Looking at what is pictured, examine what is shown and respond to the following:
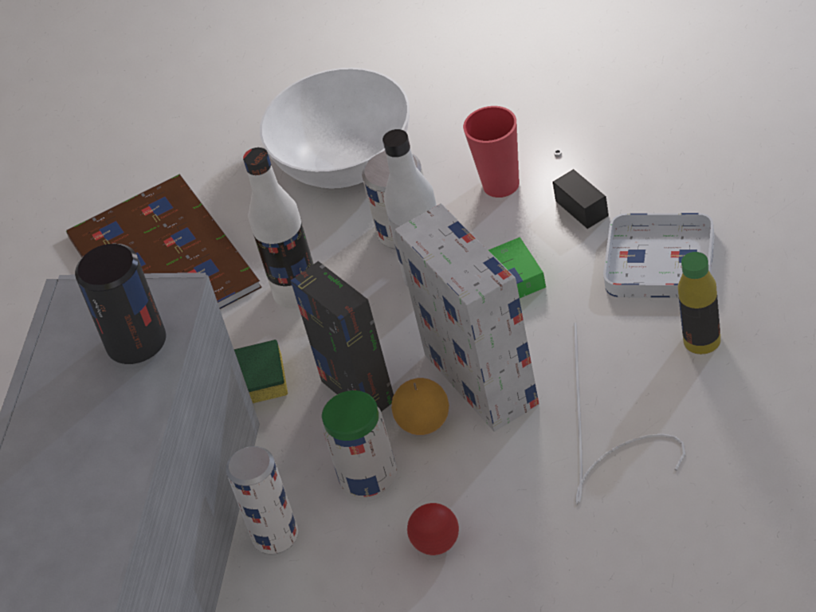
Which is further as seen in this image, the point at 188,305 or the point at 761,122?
the point at 761,122

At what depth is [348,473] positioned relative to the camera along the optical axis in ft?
7.393

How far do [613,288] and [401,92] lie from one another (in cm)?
42.2

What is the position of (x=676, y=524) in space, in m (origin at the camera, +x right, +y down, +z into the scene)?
(0.290, 0.236, 2.190)

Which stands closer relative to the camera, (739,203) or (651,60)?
(739,203)

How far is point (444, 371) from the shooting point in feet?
7.802

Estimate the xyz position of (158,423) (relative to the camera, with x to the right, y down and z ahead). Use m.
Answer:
(-0.255, 0.120, 2.069)

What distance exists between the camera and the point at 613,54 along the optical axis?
272.8 cm

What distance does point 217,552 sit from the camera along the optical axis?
7.296 feet

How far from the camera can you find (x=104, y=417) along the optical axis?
2086 millimetres

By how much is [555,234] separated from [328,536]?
0.510m

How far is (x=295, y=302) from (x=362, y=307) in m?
0.267

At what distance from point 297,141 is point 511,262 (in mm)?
392

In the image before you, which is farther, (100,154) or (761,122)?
(100,154)

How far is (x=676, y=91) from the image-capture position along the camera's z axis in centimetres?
265.7

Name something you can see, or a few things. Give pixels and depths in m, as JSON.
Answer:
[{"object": "can", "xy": [120, 303], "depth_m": 2.060}, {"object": "tray", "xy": [653, 252], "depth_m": 2.465}]

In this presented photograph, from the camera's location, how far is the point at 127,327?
2.086 metres

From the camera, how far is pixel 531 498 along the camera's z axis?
88.46 inches
